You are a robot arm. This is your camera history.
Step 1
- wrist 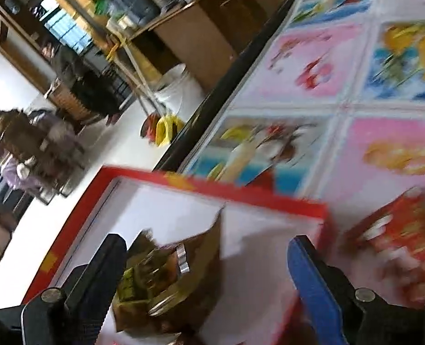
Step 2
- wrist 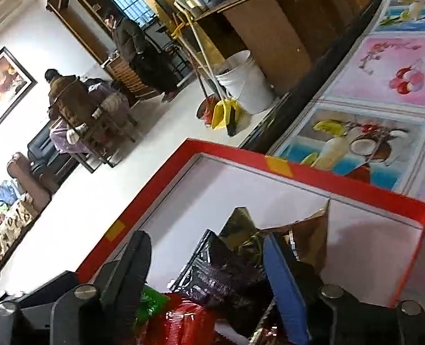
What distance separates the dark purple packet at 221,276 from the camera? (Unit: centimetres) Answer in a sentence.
In camera coordinates, the dark purple packet at 221,276 has a depth of 14.2 cm.

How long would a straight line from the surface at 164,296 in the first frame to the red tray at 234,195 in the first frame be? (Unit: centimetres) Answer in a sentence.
A straight line from the surface at 164,296 in the first frame to the red tray at 234,195 in the first frame would be 7.7 cm long.

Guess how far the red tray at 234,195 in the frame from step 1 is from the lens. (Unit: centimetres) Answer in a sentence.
From where the picture was taken, the red tray at 234,195 in the frame from step 1 is about 18.0 cm away.

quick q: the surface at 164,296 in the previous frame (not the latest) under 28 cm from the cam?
Yes

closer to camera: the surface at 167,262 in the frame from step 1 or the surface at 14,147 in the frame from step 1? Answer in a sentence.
The surface at 167,262 in the frame from step 1 and the surface at 14,147 in the frame from step 1 differ in depth, and the closer of them is the surface at 167,262 in the frame from step 1.

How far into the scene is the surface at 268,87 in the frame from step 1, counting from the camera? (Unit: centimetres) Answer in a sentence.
From the look of it, the surface at 268,87 in the frame from step 1 is 28.0 cm from the camera.

